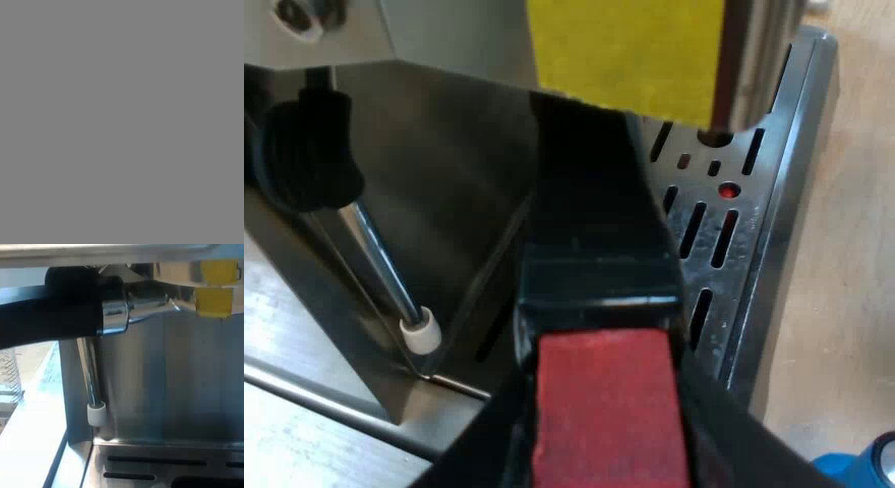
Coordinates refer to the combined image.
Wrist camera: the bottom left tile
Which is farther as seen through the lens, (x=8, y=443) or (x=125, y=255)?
(x=8, y=443)

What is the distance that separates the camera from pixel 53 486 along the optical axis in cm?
31.8

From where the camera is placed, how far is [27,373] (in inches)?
21.28

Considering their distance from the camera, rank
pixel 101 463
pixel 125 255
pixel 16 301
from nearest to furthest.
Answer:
pixel 125 255 → pixel 16 301 → pixel 101 463

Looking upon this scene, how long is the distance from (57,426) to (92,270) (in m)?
0.18

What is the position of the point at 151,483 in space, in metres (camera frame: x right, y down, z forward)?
(0.019, 0.075, 0.307)

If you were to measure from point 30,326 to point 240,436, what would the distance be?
18.1cm

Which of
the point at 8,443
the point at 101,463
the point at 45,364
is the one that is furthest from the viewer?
the point at 45,364

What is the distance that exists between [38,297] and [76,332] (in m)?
0.02

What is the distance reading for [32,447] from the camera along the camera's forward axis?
355mm

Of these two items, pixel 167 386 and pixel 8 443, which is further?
pixel 8 443

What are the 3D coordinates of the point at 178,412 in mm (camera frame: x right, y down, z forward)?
(38, 31, 326)

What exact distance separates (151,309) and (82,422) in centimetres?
14.3

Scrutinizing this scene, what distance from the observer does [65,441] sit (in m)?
0.36

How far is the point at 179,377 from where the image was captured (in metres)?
0.31

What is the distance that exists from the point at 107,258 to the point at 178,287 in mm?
69

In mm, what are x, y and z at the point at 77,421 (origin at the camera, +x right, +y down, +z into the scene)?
(-32, 40, 343)

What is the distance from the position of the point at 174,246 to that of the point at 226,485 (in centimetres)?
19.2

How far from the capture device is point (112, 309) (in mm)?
216

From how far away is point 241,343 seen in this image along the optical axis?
0.29m

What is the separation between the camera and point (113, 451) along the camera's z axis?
0.34 m

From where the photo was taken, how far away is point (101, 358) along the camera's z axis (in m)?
0.31

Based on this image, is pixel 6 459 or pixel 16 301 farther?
pixel 6 459
